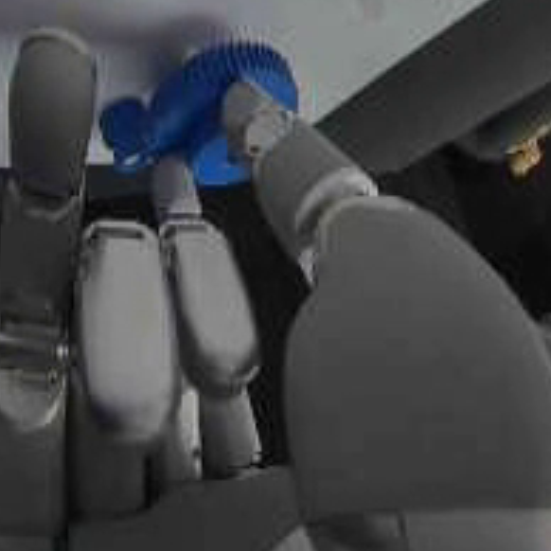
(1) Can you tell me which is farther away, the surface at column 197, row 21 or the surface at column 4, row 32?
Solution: the surface at column 197, row 21
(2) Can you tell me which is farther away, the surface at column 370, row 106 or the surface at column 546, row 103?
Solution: the surface at column 546, row 103
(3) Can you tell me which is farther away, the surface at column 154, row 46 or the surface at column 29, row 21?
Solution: the surface at column 154, row 46
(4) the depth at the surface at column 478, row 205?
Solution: about 252.9 cm
